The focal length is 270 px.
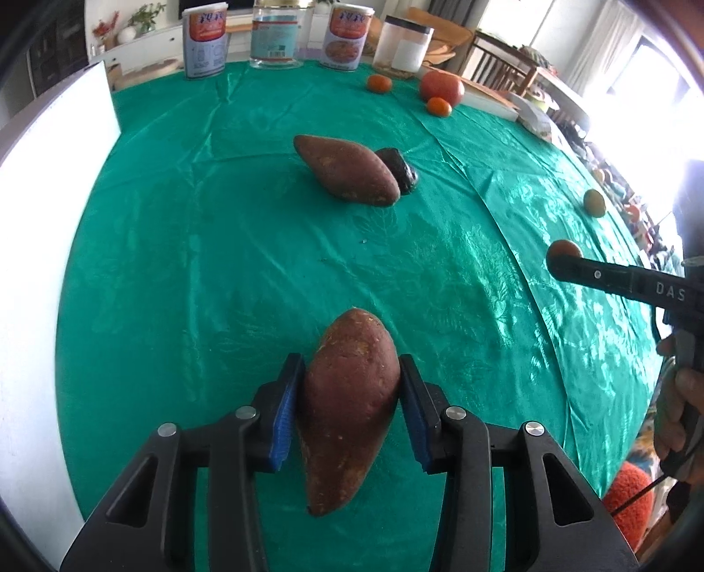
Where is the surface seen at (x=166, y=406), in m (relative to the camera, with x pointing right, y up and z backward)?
(-0.089, -0.056, -0.102)

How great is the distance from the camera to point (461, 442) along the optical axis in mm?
65

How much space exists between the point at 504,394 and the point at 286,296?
0.146 metres

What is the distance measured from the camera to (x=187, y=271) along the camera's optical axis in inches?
5.33

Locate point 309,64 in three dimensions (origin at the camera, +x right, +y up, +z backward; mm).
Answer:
(-64, 363, -319)

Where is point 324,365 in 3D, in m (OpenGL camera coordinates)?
(-0.009, -0.028, -0.101)

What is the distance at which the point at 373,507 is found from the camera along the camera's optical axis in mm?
102

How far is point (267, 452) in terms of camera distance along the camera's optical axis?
0.065 meters

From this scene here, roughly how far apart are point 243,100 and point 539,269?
351mm

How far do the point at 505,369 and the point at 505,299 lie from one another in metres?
0.053

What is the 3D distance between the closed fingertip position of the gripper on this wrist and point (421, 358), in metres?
0.042

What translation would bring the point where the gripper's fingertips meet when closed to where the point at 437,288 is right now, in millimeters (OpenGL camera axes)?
(56, 37, -36)

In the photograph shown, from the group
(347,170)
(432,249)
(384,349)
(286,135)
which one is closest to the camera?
(384,349)

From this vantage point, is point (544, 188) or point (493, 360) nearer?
point (493, 360)

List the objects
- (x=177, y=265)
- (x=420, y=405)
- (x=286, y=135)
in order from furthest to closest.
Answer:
(x=286, y=135) → (x=177, y=265) → (x=420, y=405)

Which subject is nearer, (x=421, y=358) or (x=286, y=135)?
(x=421, y=358)

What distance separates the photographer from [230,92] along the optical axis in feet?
0.776

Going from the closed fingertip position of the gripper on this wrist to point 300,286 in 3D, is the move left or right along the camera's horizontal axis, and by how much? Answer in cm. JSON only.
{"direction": "left", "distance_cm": 2.7}

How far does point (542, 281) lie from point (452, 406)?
18.5 centimetres

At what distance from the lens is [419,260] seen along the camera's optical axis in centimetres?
17.3

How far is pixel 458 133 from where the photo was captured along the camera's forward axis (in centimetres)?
28.8

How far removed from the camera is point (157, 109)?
0.672ft

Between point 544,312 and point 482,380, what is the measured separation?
0.315 feet

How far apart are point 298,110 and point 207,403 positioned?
273 mm

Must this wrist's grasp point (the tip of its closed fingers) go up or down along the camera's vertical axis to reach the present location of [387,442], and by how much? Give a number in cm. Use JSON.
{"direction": "down", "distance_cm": 4.0}

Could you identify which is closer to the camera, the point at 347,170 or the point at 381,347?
the point at 381,347

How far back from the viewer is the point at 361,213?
18.1 cm
